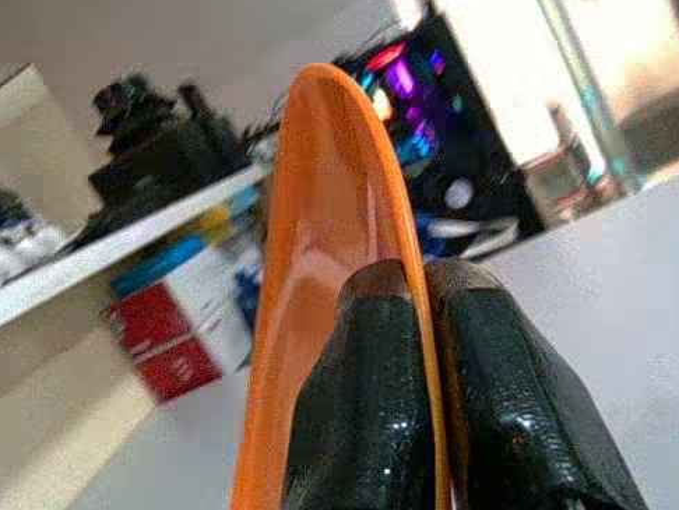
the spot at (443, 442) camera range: 6.8 centimetres
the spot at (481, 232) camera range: 94.7 centimetres
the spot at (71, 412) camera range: 91.1 centimetres
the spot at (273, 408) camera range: 21.7 centimetres
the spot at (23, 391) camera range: 86.6 centimetres
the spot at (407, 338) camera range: 6.9 centimetres
